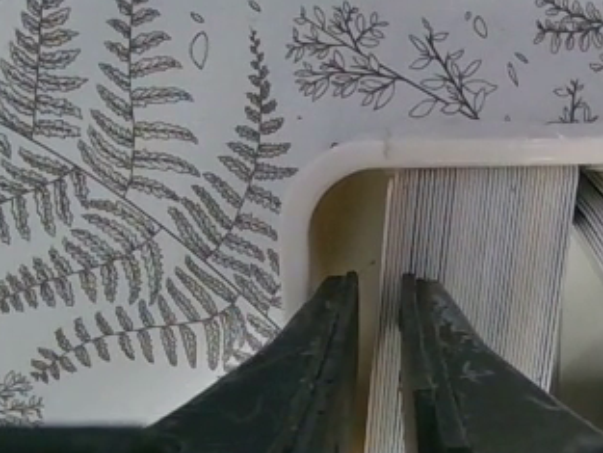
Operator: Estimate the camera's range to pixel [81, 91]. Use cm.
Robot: Its depth is about 20 cm.
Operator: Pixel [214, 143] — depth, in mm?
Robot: Its depth is about 200 mm.
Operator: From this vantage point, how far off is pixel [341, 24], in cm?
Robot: Close to 19 cm.
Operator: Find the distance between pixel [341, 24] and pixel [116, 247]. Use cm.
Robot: 8 cm
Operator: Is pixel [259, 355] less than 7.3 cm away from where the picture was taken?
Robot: no
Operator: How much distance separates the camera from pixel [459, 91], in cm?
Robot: The camera is 20 cm from pixel [459, 91].
